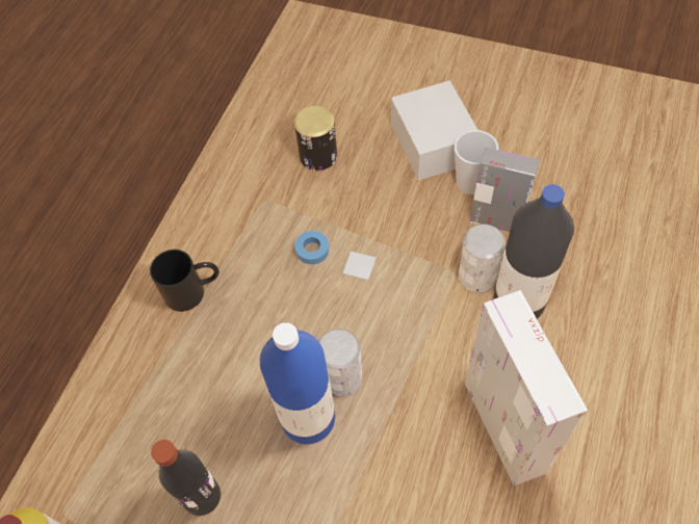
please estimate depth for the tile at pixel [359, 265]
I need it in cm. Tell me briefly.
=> The tile at pixel [359, 265] sits 134 cm from the camera.
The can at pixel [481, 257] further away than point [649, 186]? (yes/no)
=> no
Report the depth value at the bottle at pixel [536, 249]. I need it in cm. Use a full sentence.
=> Measured from the camera, the bottle at pixel [536, 249] is 108 cm away.
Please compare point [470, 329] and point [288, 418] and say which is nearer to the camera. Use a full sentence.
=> Measured from the camera, the closer of point [470, 329] and point [288, 418] is point [288, 418].
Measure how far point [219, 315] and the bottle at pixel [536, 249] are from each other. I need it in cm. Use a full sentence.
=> The distance of point [219, 315] from the bottle at pixel [536, 249] is about 55 cm.
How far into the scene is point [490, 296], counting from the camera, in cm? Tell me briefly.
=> The z-distance from the camera to point [490, 296] is 130 cm.
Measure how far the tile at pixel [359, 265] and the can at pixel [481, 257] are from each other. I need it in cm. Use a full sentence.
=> The segment joining the tile at pixel [359, 265] and the can at pixel [481, 257] has a length of 24 cm.
